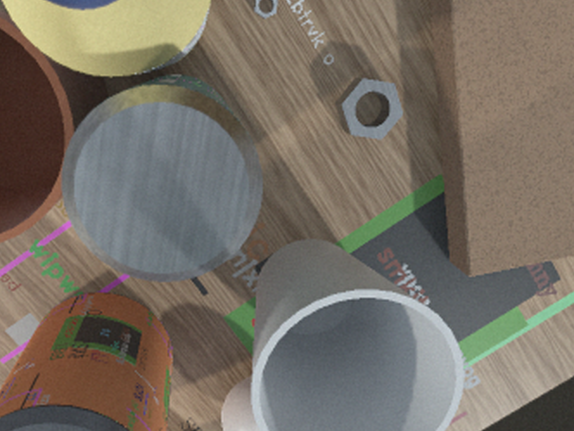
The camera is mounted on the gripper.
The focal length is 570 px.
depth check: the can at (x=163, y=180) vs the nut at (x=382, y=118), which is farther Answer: nut
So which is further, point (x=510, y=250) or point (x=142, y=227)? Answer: point (x=510, y=250)
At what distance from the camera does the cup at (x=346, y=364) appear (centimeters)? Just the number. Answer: 27.9
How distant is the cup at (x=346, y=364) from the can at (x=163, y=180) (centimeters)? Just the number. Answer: 16.8
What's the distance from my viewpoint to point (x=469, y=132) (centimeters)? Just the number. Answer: 27.1
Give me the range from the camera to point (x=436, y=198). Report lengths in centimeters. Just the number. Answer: 30.2
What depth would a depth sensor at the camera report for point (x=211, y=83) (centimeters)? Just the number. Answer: 27.0
